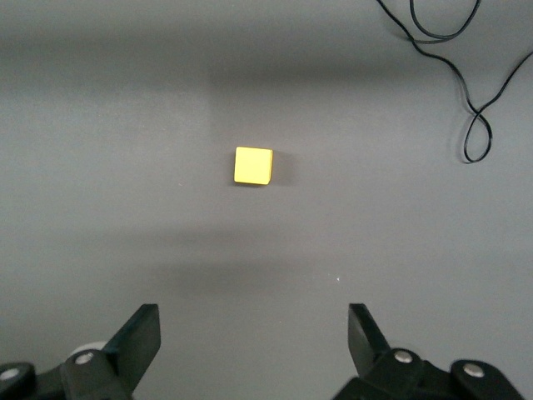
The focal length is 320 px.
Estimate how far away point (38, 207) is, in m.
0.547
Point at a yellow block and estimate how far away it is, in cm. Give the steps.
Position in the image: (252, 162)
Edge pixels: (234, 164), (271, 167)
Size in the image = sqrt((271 - 234)^2 + (167 - 164)^2) = 37 px
Real size ≈ 5.3 cm
Depth = focal length * real size / size in the image = 320 * 5.3 / 37 = 45.8 cm
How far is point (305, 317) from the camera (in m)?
0.549
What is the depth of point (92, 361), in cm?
10.4
